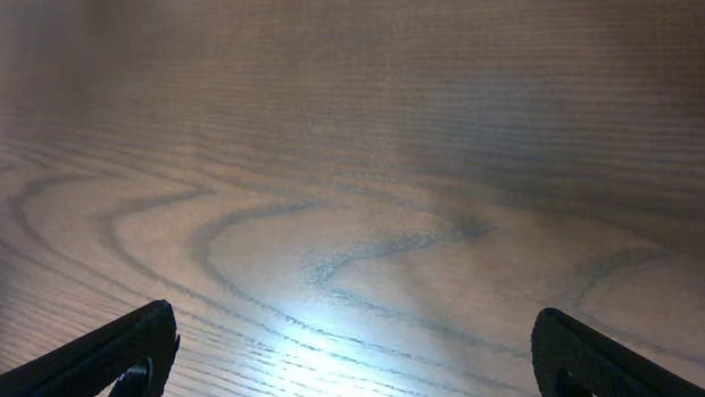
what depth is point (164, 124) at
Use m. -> 0.290
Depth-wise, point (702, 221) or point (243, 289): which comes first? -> point (702, 221)
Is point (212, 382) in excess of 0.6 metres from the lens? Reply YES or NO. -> NO
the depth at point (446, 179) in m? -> 0.219
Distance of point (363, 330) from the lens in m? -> 0.220
